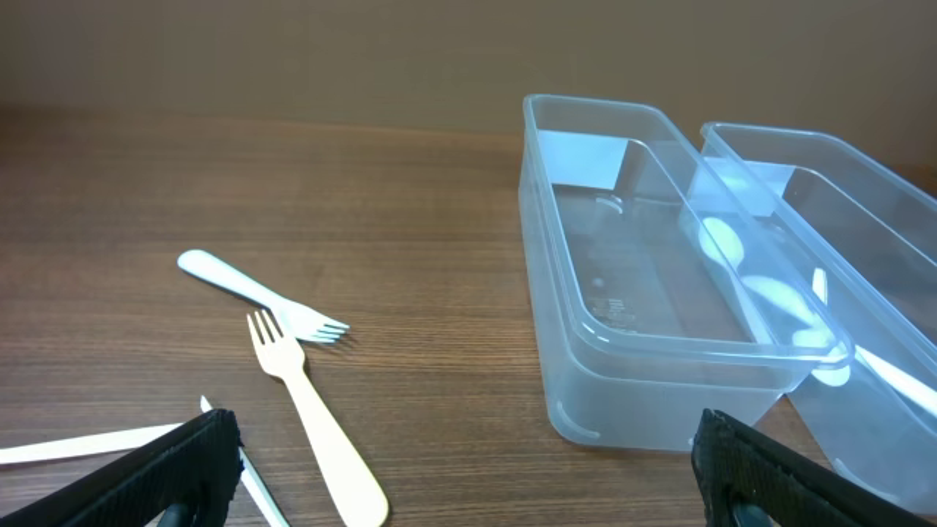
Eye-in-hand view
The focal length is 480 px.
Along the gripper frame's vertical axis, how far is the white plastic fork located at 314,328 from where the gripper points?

Down 10.7 centimeters

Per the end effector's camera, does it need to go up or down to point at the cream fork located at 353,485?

Down

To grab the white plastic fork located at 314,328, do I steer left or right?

Left

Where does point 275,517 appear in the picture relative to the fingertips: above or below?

Below

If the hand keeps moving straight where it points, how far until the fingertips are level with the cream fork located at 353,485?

Roughly 9.5 centimeters

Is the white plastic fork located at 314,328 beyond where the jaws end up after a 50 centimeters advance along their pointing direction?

No

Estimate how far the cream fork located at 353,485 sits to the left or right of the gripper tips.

Left 5.8 centimeters

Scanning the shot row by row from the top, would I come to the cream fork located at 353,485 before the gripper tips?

No

